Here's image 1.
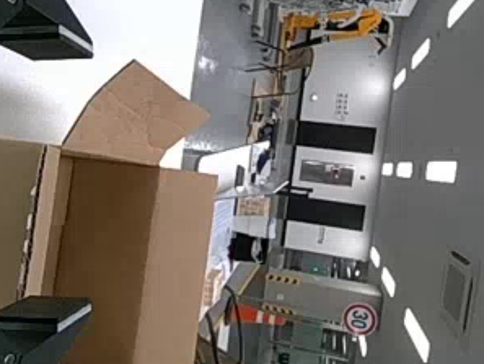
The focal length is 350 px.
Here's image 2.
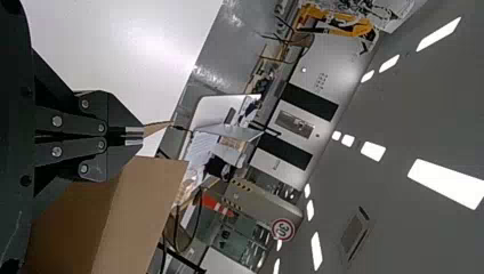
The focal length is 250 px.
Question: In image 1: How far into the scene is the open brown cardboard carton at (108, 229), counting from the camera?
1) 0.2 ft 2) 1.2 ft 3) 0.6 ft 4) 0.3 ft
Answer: 2) 1.2 ft

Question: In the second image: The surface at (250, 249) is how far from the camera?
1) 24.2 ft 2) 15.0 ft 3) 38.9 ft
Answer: 3) 38.9 ft

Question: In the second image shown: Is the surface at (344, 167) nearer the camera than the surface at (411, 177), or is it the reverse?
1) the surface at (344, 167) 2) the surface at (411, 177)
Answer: 2) the surface at (411, 177)

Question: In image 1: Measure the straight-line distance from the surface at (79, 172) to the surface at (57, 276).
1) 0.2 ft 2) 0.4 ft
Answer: 2) 0.4 ft

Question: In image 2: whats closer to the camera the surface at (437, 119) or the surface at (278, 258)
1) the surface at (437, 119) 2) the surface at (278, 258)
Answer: 1) the surface at (437, 119)

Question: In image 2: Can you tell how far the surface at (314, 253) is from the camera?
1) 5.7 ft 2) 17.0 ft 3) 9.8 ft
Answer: 2) 17.0 ft

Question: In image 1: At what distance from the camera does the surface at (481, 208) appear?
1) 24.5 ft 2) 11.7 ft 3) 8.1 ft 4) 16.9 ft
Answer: 2) 11.7 ft

